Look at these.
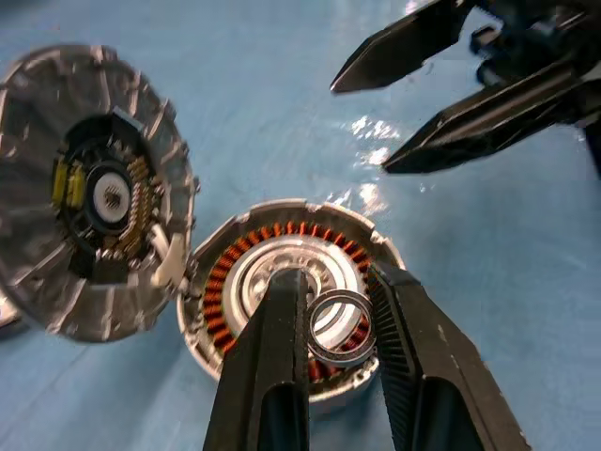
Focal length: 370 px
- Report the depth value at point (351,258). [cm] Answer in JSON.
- {"answer_cm": 16.8}
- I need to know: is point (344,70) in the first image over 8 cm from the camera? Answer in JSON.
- {"answer": true}
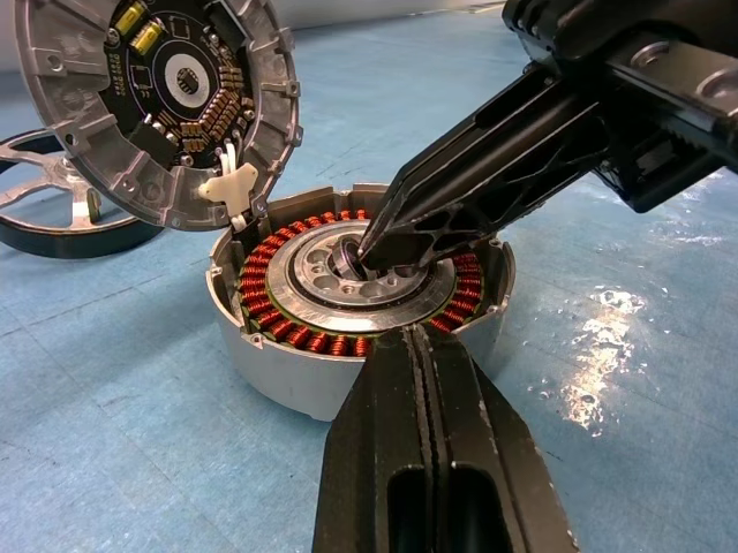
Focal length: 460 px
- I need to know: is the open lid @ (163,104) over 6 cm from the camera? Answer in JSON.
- {"answer": true}
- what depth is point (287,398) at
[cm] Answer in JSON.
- {"answer_cm": 12.0}
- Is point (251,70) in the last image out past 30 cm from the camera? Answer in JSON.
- {"answer": false}
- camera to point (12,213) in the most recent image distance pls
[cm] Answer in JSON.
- {"answer_cm": 23.2}
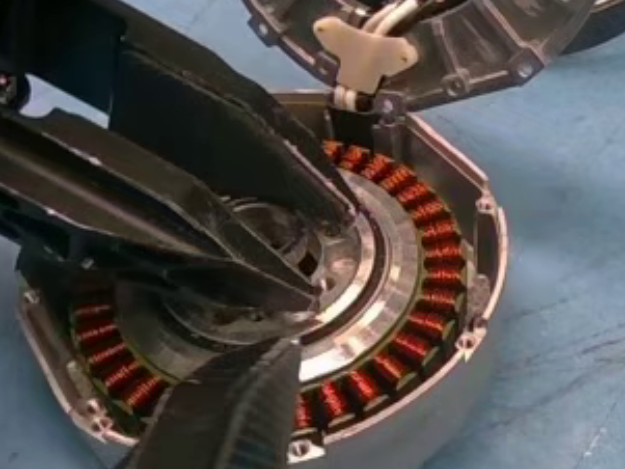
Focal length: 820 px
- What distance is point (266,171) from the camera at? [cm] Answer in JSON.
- {"answer_cm": 16.4}
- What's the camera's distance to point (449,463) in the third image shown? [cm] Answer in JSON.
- {"answer_cm": 16.5}
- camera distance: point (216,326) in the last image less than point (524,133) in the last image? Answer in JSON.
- {"answer": true}
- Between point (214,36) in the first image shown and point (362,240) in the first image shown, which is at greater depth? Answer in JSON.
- {"answer": "point (214,36) in the first image shown"}
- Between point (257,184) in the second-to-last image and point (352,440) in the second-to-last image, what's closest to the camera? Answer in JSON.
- {"answer": "point (352,440) in the second-to-last image"}
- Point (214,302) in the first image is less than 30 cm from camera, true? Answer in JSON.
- {"answer": true}
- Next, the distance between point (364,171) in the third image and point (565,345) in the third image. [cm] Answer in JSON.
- {"answer_cm": 6.0}
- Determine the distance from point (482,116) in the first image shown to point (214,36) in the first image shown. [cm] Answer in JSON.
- {"answer_cm": 31.3}
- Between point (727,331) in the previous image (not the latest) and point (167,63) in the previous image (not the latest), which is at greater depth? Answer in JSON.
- {"answer": "point (727,331) in the previous image (not the latest)"}
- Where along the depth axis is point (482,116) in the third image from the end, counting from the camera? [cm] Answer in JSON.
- {"answer_cm": 13.3}
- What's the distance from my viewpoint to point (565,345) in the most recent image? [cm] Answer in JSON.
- {"answer_cm": 18.0}
